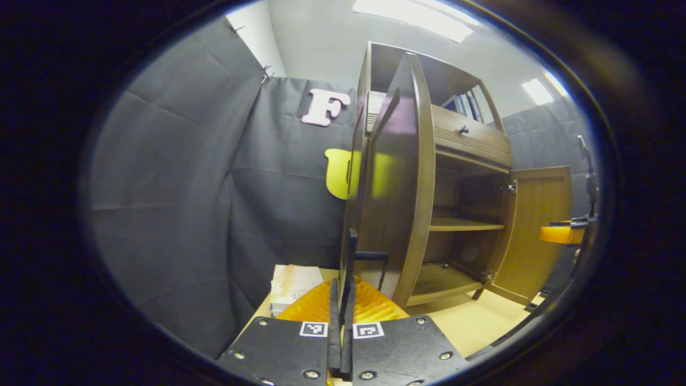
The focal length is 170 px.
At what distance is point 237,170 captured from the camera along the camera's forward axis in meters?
0.790

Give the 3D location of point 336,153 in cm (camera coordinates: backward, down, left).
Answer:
(-95.4, -27.5, 3.0)

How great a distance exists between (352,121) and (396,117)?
0.928m

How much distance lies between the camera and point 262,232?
825mm

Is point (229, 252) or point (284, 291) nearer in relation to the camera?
point (284, 291)

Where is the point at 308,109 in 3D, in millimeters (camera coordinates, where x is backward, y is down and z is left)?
(-994, -657, 221)

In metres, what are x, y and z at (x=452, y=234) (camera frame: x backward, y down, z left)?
(-0.787, 0.239, -0.608)

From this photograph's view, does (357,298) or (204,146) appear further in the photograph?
(204,146)

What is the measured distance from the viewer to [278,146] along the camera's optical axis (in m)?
0.892

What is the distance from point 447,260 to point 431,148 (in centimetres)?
92.1

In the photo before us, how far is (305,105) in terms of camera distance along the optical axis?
992 mm

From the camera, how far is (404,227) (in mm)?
170

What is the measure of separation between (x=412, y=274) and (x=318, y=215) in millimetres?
795

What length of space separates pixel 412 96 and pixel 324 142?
87.0 cm

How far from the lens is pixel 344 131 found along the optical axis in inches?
40.28

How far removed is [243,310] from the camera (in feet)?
2.252

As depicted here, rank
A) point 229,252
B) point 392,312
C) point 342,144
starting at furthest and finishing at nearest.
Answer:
point 342,144 → point 229,252 → point 392,312

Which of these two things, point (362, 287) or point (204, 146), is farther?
point (204, 146)

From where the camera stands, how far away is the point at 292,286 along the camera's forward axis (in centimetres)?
45.7

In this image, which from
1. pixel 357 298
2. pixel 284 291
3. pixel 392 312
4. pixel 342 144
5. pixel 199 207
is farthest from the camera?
pixel 342 144

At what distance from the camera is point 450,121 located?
39.7 centimetres

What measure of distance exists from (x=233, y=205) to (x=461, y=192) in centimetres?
120.9

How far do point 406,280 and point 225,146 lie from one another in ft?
3.036
